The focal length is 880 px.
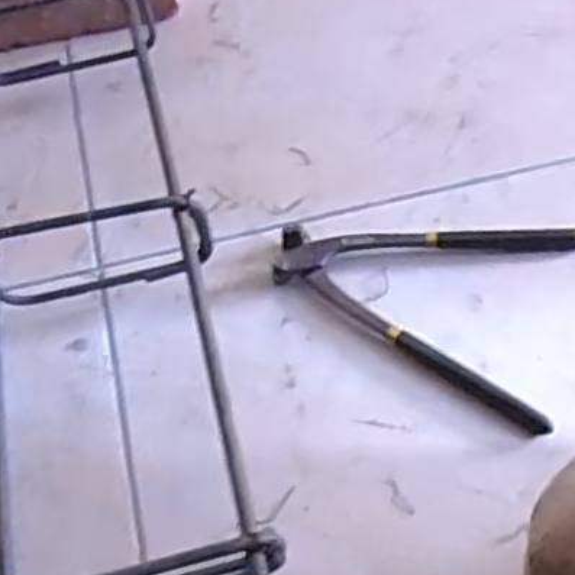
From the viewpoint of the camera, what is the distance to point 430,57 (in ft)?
2.376

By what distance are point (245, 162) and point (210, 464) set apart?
9.31 inches

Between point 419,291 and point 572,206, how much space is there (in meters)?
0.136

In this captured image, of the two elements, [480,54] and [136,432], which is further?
[480,54]

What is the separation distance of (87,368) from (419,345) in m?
0.217

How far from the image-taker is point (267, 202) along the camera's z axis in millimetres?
647

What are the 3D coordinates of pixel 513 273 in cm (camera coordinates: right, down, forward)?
(15.6, -1.0, 59.9)

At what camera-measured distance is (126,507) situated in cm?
52.9

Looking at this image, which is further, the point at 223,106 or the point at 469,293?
the point at 223,106

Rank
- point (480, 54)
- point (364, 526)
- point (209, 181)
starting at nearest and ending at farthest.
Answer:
point (364, 526), point (209, 181), point (480, 54)

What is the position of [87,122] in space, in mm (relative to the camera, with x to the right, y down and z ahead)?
(-157, -130, 696)

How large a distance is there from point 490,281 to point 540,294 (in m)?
0.035

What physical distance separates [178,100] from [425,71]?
0.664 feet

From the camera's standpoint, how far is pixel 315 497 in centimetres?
52.3

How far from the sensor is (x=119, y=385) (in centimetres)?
57.5

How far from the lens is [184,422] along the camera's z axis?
55.6 cm

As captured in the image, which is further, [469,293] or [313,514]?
[469,293]

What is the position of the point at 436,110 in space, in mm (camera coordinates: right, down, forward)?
(118, -140, 688)

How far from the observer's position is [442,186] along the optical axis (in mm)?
649

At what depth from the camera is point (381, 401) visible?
553mm

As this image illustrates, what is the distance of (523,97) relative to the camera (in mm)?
694

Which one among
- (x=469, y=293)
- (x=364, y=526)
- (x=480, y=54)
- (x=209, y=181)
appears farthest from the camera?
(x=480, y=54)

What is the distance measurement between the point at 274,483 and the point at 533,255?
9.38 inches
